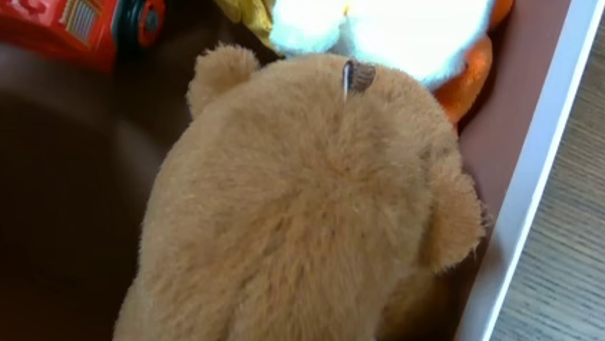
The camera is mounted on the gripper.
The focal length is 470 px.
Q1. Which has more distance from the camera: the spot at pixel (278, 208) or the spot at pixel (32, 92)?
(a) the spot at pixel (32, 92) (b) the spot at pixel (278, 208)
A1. a

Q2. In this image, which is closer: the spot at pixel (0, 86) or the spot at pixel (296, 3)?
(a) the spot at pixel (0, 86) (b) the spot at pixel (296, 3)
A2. b

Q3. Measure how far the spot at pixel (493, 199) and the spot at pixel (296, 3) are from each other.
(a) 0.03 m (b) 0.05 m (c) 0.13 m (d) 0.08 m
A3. d

